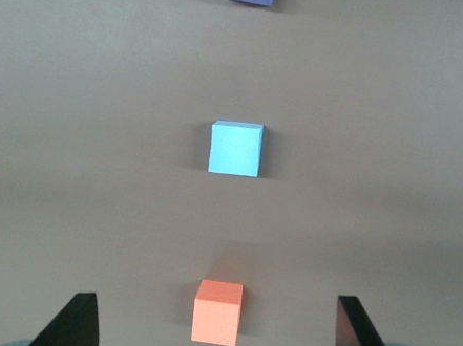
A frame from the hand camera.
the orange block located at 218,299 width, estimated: 62 mm
